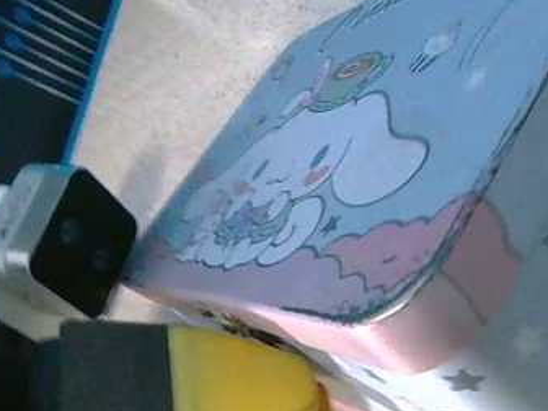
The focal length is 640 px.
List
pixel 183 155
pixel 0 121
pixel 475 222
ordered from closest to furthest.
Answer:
pixel 475 222, pixel 183 155, pixel 0 121

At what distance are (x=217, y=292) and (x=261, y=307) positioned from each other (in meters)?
0.027

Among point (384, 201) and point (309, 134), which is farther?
point (309, 134)

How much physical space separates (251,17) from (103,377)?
38.7cm

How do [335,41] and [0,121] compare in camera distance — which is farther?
[0,121]

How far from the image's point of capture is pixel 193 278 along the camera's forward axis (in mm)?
178

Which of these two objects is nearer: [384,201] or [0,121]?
[384,201]

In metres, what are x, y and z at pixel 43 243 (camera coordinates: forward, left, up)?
(0.198, 0.070, -0.012)

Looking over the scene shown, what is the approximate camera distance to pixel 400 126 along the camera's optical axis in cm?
13.9

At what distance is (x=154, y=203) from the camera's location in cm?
51.9

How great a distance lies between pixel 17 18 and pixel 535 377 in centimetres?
82.9

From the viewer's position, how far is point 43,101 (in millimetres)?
819

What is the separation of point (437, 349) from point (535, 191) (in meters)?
0.032

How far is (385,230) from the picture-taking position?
115 millimetres

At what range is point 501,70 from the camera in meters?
0.122

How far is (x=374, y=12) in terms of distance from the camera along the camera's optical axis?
0.708 ft

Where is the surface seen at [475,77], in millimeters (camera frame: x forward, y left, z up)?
(128, -41, 26)

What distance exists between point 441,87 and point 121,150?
0.524 metres

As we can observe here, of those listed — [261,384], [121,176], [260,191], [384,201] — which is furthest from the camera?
[121,176]

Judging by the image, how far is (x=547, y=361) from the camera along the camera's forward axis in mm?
115

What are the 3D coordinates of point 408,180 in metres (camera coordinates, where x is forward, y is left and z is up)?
(0.121, -0.026, 0.005)

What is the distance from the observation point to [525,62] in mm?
117

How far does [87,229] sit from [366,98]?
0.106 metres
